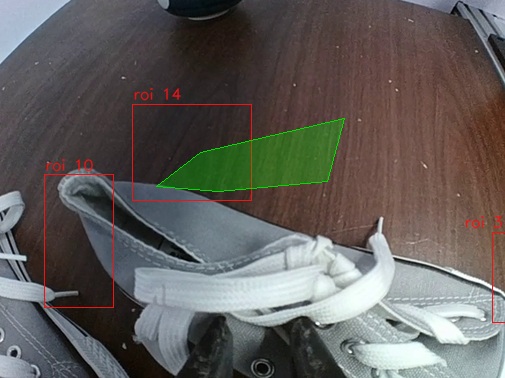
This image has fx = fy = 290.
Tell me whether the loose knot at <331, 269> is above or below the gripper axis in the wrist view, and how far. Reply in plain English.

In the eye-in-hand camera, the up/down gap between the gripper's aim and the loose knot at <331, 269> is 0.021 m up.

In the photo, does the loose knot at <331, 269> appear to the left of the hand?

no

